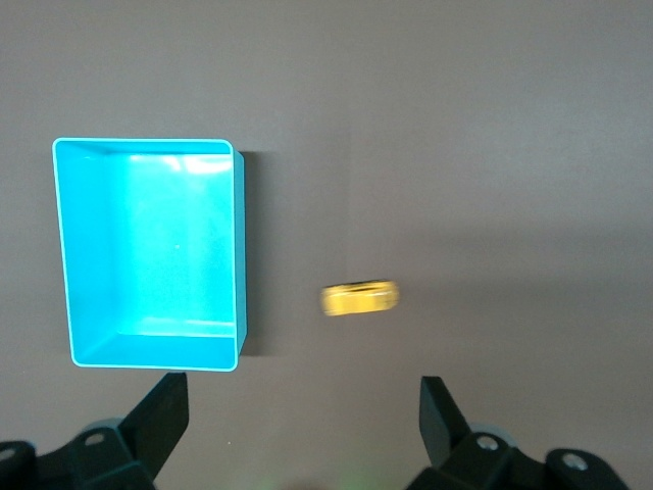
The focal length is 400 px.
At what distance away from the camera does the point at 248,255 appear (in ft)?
2.076

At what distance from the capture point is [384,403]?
0.668 metres

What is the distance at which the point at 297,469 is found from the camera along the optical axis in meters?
0.690

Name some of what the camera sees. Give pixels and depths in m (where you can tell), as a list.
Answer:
- bin [242, 255]
- car [360, 298]: 0.627 m

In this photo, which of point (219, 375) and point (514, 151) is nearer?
point (514, 151)

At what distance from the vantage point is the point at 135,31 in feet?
1.915

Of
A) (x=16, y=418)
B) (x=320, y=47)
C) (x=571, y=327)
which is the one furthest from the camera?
(x=16, y=418)

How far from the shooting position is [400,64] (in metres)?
0.585

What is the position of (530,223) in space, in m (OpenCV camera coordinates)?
(0.314, -0.041, 0.616)

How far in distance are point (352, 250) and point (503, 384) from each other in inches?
13.41

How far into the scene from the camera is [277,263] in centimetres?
63.4

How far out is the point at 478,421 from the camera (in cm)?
66.9

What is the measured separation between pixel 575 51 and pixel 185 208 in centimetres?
63.5

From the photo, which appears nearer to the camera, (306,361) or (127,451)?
(127,451)

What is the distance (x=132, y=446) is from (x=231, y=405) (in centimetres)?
61.2

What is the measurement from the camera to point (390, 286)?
625 millimetres

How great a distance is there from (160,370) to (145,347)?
0.069m

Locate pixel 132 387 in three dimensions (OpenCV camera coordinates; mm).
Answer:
(-338, 236, 672)
